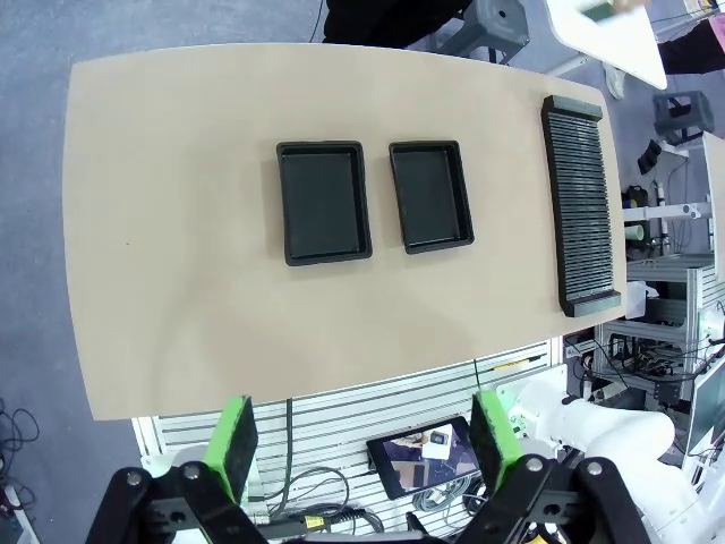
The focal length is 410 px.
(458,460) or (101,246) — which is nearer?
(101,246)

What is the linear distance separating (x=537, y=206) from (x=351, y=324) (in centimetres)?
46.3

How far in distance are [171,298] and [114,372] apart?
0.511 ft

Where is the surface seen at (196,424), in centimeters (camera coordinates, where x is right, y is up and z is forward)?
(-33.0, -29.3, 72.8)

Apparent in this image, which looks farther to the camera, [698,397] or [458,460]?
[698,397]

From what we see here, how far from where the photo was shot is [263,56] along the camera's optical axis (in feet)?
1.974

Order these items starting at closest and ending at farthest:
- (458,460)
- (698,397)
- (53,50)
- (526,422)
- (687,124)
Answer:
(458,460), (526,422), (53,50), (698,397), (687,124)

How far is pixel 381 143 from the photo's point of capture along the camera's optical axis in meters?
0.677

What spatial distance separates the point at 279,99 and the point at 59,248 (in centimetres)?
114.5

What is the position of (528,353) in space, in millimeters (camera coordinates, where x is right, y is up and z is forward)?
(423, -194, 970)

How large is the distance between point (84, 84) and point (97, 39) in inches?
43.21

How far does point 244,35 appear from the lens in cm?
137.7

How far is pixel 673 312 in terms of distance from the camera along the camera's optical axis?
1765 mm

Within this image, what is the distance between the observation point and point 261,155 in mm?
613

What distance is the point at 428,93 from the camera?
0.703m

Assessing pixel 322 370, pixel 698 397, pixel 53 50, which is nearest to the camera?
pixel 322 370

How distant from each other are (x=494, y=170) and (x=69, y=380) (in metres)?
1.560

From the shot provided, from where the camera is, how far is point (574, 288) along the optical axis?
814 millimetres

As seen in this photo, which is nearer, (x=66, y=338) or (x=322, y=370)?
(x=322, y=370)

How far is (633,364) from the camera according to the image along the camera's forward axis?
187.8 centimetres

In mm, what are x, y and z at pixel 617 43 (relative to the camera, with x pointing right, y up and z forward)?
(766, 700, 905)

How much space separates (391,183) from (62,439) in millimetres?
1563

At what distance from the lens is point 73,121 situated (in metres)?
0.504
